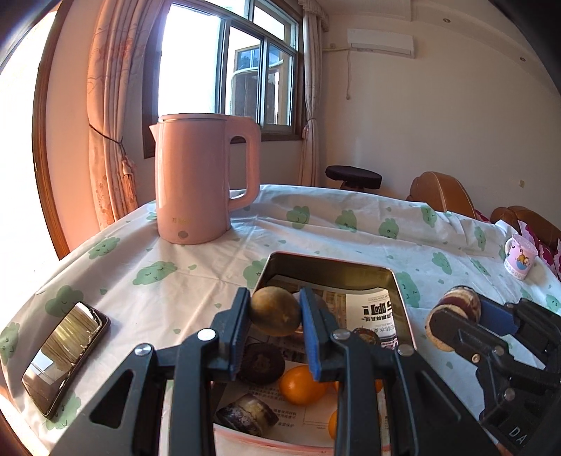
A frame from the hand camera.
estimated 3D distance, the point at [289, 384] to the point at [306, 302] = 7.8 centimeters
the point at [291, 239] / the point at [312, 245] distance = 3.9 centimeters
the point at [289, 384] distance to camera = 13.0 centimeters
measured depth of the point at [175, 318] = 20.6 centimeters
estimated 3D distance, the point at [175, 318] to the point at [154, 359] = 16.4 centimeters
extra camera distance the point at [312, 245] compared to the point at [306, 302] = 24.8 centimeters
the point at [291, 239] distance from lens = 36.9 centimeters
